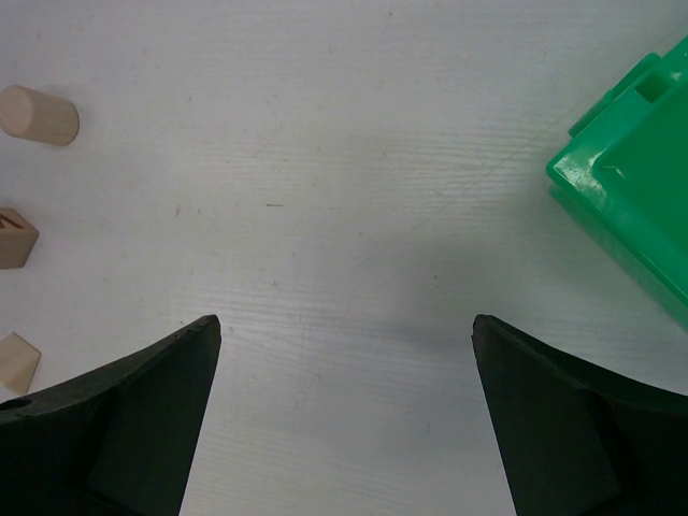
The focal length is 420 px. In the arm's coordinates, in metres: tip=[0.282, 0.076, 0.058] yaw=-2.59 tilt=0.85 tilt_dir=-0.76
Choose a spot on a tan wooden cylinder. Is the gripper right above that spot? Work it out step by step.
Tan wooden cylinder: pixel (34, 115)
Where the gripper would land: (389, 291)
Error right in the image ≈ -0.206 m
Error up in the image ≈ 0.099 m
Image right, in the arm's axes = (cos(yaw), sin(yaw)) = (cos(-2.59), sin(-2.59)) = (-0.852, -0.524)
Image up, in the arm's axes = (-sin(yaw), cos(yaw)) = (0.524, -0.852)
Move = error right × image right + error up × image up = -0.206 × (-0.852, -0.524) + 0.099 × (0.524, -0.852) = (0.227, 0.024) m
Goal = tip + move = (0.282, 0.076) + (0.227, 0.024) = (0.509, 0.100) m
Distance to move = √(0.227² + 0.024²) = 0.228 m
Lined up (within 0.02 m)? 0.228 ≥ 0.02, so no
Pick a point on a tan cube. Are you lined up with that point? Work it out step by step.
Tan cube: pixel (17, 233)
Where the gripper would land: (389, 291)
Error right in the image ≈ -0.243 m
Error up in the image ≈ 0.030 m
Image right, in the arm's axes = (cos(yaw), sin(yaw)) = (cos(-2.59), sin(-2.59)) = (-0.852, -0.524)
Image up, in the arm's axes = (-sin(yaw), cos(yaw)) = (0.524, -0.852)
Move = error right × image right + error up × image up = -0.243 × (-0.852, -0.524) + 0.030 × (0.524, -0.852) = (0.223, 0.102) m
Goal = tip + move = (0.282, 0.076) + (0.223, 0.102) = (0.505, 0.178) m
Distance to move = √(0.223² + 0.102²) = 0.245 m
Lined up (within 0.02 m)? 0.245 ≥ 0.02, so no
